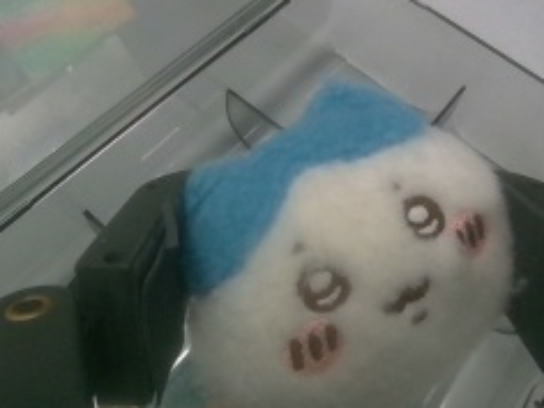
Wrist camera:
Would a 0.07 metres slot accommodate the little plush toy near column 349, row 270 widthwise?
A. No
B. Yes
B
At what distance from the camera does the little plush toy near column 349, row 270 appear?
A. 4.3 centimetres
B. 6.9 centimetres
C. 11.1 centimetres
B
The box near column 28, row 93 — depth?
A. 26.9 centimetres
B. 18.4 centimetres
B
